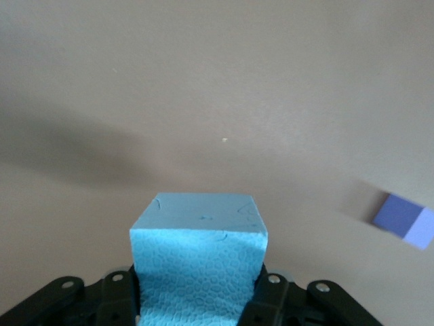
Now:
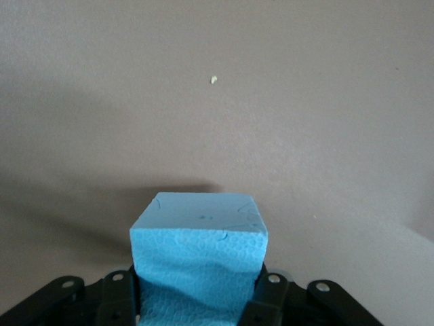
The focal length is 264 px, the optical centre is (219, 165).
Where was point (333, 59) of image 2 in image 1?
[291, 122]
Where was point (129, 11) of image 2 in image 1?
[180, 110]
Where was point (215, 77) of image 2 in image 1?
[223, 139]
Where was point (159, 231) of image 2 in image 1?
moved
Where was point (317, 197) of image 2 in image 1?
[279, 197]
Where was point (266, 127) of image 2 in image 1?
[251, 162]
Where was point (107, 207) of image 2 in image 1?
hidden
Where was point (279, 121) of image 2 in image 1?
[258, 158]
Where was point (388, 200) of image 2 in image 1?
[322, 197]
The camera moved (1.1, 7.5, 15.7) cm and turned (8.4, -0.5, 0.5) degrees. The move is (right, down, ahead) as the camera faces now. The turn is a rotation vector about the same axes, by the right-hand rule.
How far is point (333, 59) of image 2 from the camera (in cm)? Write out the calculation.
Match in image 1: (291, 122)
Lens distortion: small
With the camera's turn undone = (291, 122) rotated by (-8.4, 0.5, -0.5) degrees = (292, 160)
Parallax in y = 160 - 59 = 101 px
Pixels from centre = 160 - 165 = -5 px
Depth = (focal length · move down - pixels from centre · move ahead) / parallax = (264 · 7.5 - (-5) · 15.7) / 101 = (1980 - (-78.5)) / 101 = 2058.5 / 101 = 20.4 cm
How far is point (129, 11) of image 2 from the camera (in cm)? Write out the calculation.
Match in image 1: (180, 110)
Lens distortion: small
With the camera's turn undone = (180, 110) rotated by (-8.4, 0.5, -0.5) degrees = (183, 150)
Parallax in y = 150 - 11 = 139 px
Pixels from centre = 150 - 165 = -15 px
Depth = (focal length · move down - pixels from centre · move ahead) / parallax = (264 · 7.5 - (-15) · 15.7) / 139 = (1980 - (-235.5)) / 139 = 2215.5 / 139 = 15.9 cm
